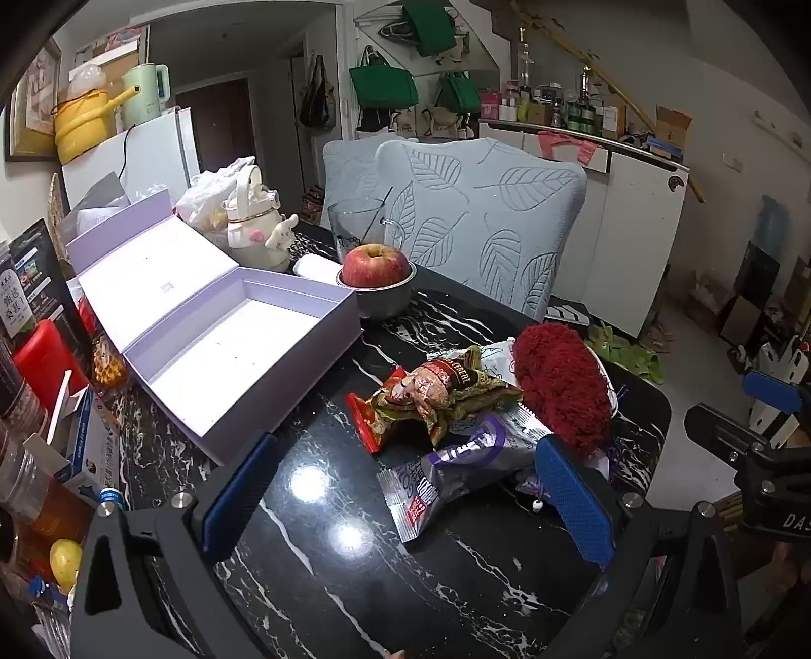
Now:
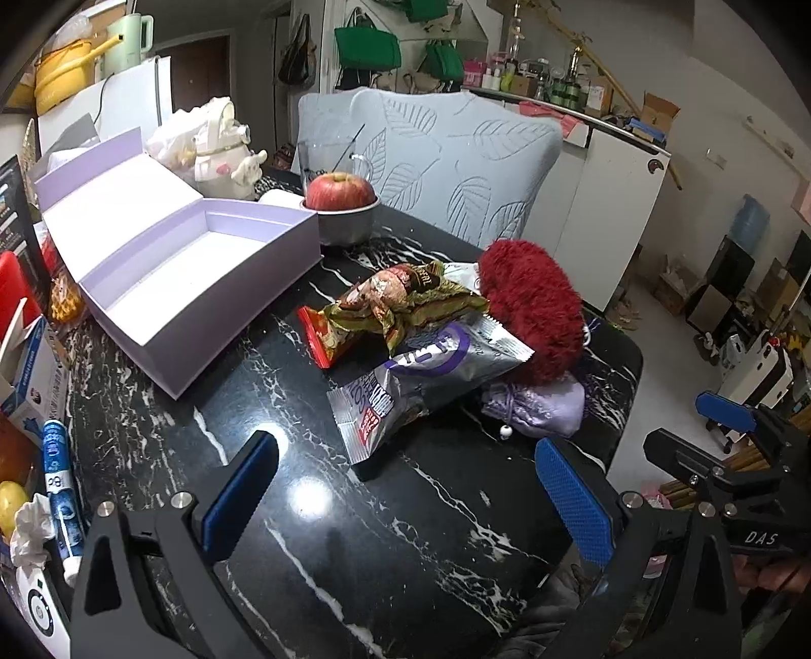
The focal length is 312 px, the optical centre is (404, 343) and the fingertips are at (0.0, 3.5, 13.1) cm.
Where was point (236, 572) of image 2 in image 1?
[299, 628]
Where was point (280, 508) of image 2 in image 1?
[338, 577]
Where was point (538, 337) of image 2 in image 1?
[567, 428]
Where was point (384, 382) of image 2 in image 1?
[429, 475]
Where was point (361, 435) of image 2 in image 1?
[410, 517]
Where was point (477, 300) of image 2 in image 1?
[512, 391]
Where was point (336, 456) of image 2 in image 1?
[387, 532]
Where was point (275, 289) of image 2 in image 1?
[320, 369]
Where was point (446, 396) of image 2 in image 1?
[485, 480]
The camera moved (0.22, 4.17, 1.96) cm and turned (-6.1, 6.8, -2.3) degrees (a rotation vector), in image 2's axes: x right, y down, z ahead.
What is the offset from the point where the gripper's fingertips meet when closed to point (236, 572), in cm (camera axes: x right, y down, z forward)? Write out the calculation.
Same point in image 1: (299, 628)
Lens distortion: too large to triangulate
Depth ≈ 12.1 cm
Right of the camera ≈ -9.5 cm
Down from the camera ≈ 12.9 cm
From the fingertips = (right, down, depth) − fingertips = (-9.5, 12.9, 12.1) − (0.0, 3.5, 13.1) = (-9.5, 9.4, -1.0) cm
Is that point where the fingertips would close? no
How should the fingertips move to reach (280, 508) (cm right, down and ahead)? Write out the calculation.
Same point in image 1: (338, 577)
Lens distortion: too large to triangulate
Depth ≈ 15.4 cm
Right of the camera ≈ -7.3 cm
Down from the camera ≈ 9.7 cm
From the fingertips = (right, down, depth) − fingertips = (-7.3, 9.7, 15.4) − (0.0, 3.5, 13.1) = (-7.3, 6.2, 2.3) cm
Is that point where the fingertips would close? no
